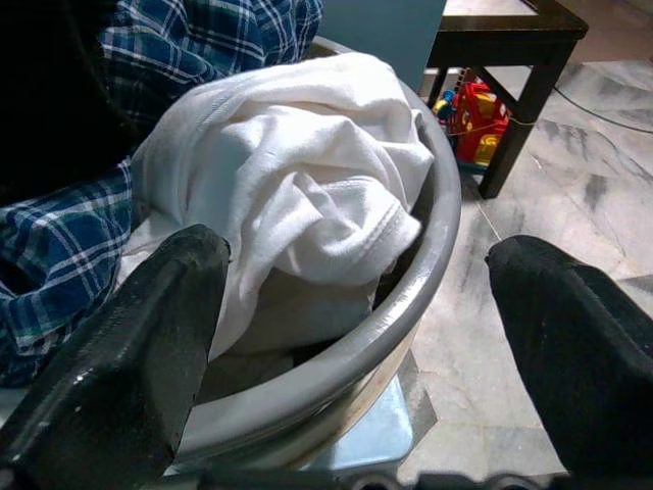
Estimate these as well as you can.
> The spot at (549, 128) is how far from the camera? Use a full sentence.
In this image, the depth of the spot at (549, 128) is roughly 49.4 inches.
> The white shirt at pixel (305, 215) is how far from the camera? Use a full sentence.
In this image, the depth of the white shirt at pixel (305, 215) is roughly 5.5 inches.
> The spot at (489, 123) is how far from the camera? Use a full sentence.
In this image, the depth of the spot at (489, 123) is roughly 39.9 inches.
